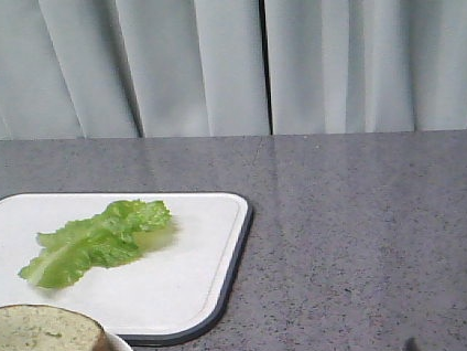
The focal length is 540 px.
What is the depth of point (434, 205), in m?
0.587
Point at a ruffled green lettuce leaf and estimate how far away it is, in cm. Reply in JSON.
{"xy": [98, 240], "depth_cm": 52.9}
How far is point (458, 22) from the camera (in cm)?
67.6
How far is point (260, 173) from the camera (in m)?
0.680
